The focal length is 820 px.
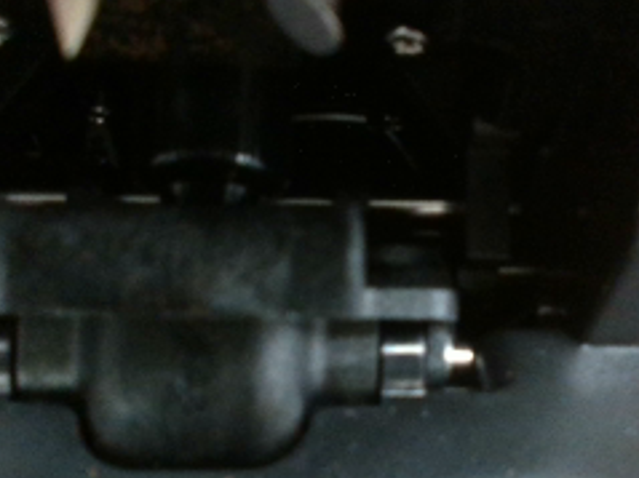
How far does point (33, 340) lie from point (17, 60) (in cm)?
3.6

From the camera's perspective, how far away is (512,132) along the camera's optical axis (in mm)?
94

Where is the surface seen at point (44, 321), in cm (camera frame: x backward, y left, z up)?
(-8.5, 2.8, -0.9)

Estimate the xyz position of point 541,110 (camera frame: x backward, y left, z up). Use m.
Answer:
(-0.088, -0.024, 0.014)

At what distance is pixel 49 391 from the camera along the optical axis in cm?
8.6

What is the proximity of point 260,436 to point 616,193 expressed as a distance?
0.04 m

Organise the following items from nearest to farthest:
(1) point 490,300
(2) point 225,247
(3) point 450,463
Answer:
(2) point 225,247, (3) point 450,463, (1) point 490,300

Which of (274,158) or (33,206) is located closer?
(33,206)

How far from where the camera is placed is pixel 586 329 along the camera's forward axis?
0.09 metres

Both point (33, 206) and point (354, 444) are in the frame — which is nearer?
point (33, 206)

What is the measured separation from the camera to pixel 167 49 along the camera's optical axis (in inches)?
3.13

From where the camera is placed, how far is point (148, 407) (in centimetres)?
8.1

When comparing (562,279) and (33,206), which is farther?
(562,279)

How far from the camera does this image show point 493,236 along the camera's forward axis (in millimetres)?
98

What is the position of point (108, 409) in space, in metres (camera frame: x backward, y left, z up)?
(-0.082, 0.021, -0.017)

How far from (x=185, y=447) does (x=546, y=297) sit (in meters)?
0.05

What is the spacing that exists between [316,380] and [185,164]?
0.087 ft

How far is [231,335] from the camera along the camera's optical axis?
0.263 ft

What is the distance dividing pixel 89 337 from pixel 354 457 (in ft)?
0.10

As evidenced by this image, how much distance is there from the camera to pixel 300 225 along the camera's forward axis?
61 millimetres

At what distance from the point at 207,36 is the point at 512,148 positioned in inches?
1.55

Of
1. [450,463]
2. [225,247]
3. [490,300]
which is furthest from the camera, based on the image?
[490,300]

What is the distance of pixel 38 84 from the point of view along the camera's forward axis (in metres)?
0.11
